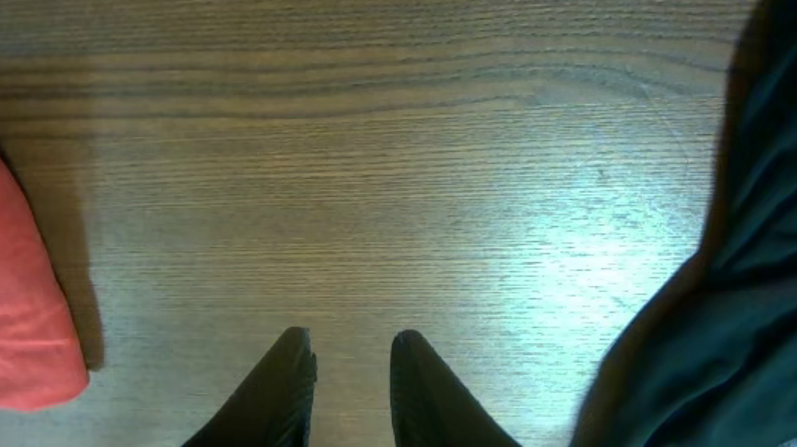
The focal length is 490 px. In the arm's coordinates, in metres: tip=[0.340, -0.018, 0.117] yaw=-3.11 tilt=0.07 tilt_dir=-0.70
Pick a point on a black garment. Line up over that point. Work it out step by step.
Black garment: pixel (731, 386)
Spot straight below the gripper: (367, 147)
Offset right in the picture: about 0.171 m
Offset up in the picture: about -0.106 m
Picture right, in the arm's axes = (cos(yaw), sin(yaw)) = (cos(-3.11), sin(-3.11)) = (-1.000, -0.032)
Picture up, in the arm's axes = (-sin(yaw), cos(yaw)) = (0.032, -1.000)
Move = offset right * picture right + offset up * picture up = 0.171 * (-1.000, -0.032) + (-0.106) * (0.032, -1.000) = (-0.174, 0.101) m
Goal = tip + move = (0.340, -0.018) + (-0.174, 0.101) = (0.166, 0.083) m
Length of the move = sqrt((-0.174)^2 + 0.101^2) = 0.201 m
Lined up to begin with (within 0.02 m)? 0.201 >= 0.02, so no
